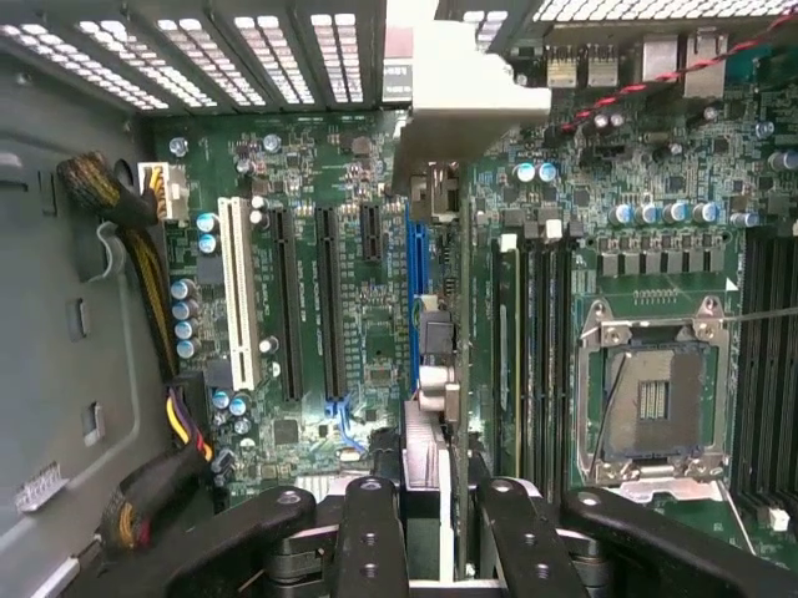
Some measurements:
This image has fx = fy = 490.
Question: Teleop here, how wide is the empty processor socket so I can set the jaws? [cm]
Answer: 4.5 cm

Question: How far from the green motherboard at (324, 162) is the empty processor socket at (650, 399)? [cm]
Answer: 19.6 cm

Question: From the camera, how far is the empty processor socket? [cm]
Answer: 24.4 cm

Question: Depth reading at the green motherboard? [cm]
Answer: 22.3 cm

